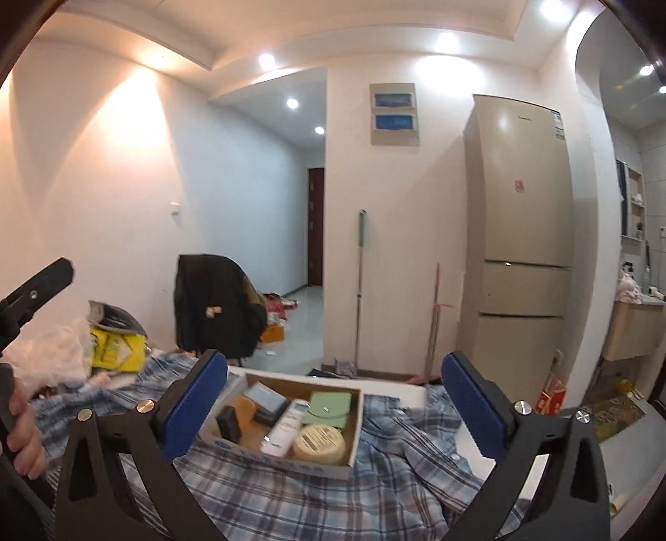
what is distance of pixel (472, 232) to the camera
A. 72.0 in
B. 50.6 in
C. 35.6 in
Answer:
B. 50.6 in
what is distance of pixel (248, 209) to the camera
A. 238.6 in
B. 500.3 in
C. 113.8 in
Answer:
C. 113.8 in
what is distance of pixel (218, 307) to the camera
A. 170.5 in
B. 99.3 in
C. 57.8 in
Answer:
C. 57.8 in
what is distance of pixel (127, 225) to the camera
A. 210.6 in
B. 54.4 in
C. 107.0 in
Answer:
B. 54.4 in
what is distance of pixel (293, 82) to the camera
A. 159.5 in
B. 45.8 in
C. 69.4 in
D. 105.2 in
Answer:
C. 69.4 in
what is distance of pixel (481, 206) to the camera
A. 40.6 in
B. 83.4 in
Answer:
A. 40.6 in
